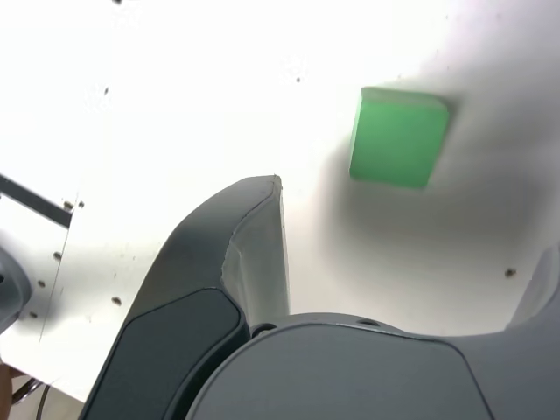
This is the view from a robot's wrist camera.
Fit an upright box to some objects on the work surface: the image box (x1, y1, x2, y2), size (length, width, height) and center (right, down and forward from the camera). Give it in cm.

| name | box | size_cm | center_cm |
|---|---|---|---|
| green block | [349, 88, 449, 187] | [4.0, 4.0, 4.3] | [5.9, -4.1, 18.0] |

